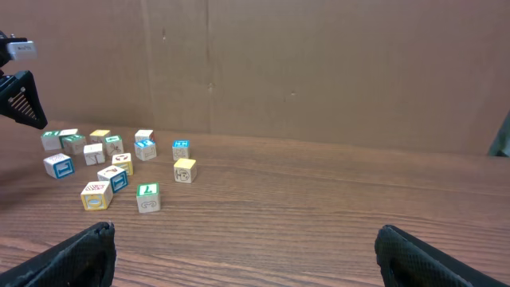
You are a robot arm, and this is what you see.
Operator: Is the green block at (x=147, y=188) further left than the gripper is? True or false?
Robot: true
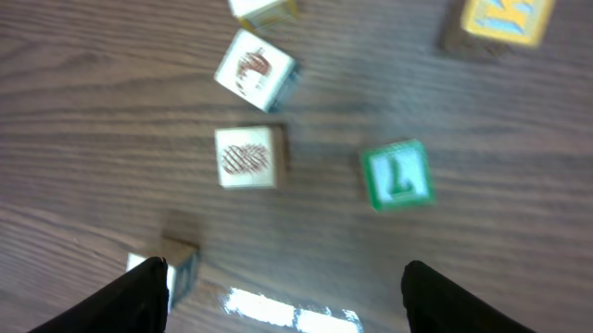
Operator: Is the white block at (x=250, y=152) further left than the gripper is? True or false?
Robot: true
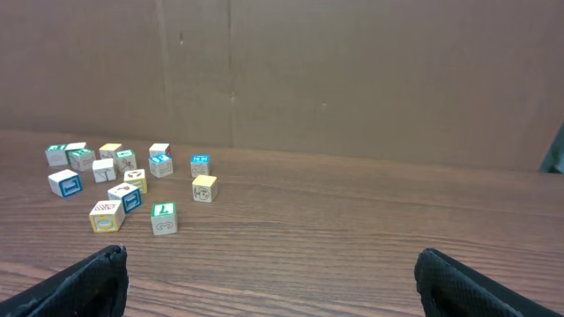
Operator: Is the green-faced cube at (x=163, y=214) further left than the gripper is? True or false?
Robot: true
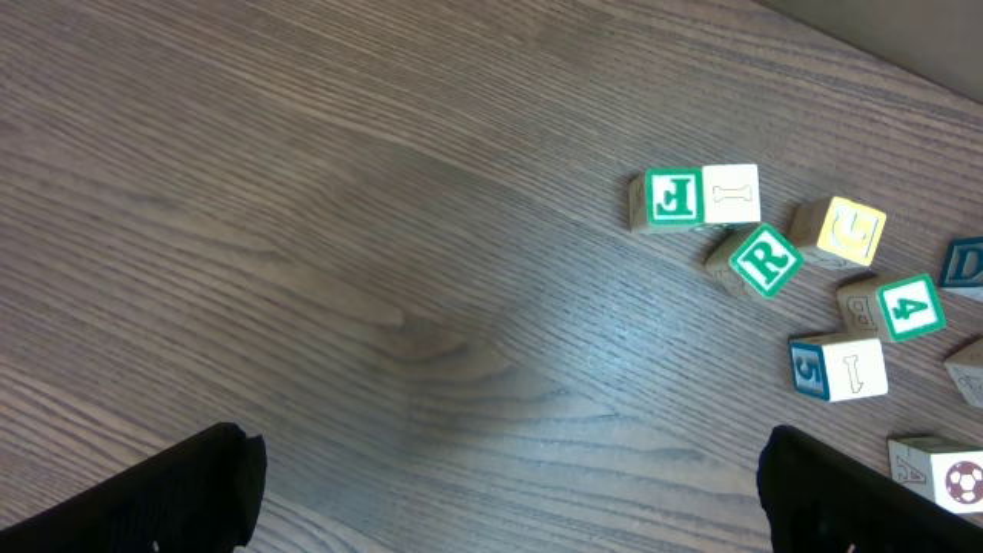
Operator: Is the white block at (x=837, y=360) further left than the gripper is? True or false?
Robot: false
